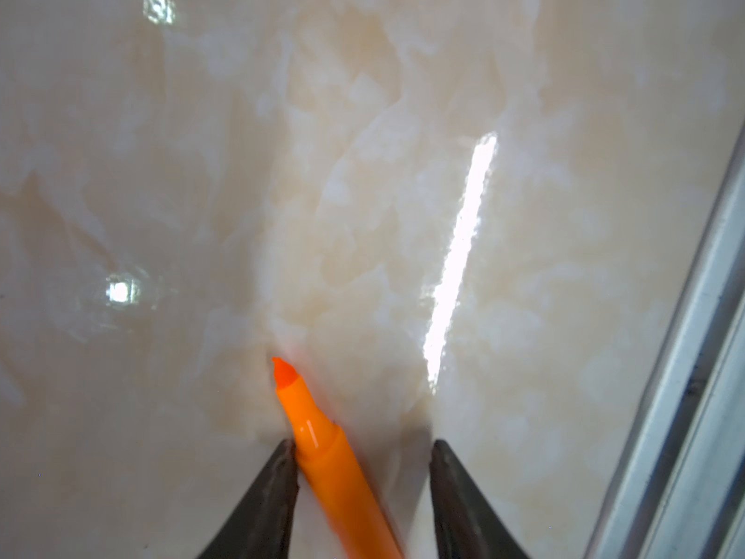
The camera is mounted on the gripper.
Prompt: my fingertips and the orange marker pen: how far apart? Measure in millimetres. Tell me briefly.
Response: About 12 millimetres.

